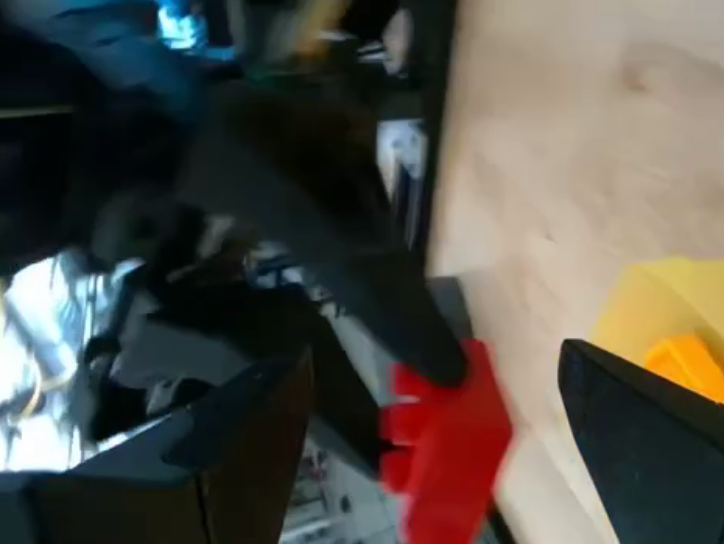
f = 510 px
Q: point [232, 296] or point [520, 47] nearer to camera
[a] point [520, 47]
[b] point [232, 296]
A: b
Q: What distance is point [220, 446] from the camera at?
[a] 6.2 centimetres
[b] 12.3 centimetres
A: a
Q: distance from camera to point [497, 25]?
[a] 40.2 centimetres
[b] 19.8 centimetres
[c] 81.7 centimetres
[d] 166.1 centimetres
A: a
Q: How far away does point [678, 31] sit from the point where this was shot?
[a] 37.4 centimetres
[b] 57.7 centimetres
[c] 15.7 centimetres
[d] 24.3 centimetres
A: d
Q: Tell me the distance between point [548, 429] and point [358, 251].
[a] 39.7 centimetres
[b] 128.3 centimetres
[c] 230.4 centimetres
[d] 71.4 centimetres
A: a
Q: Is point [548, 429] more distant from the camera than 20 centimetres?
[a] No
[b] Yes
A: b
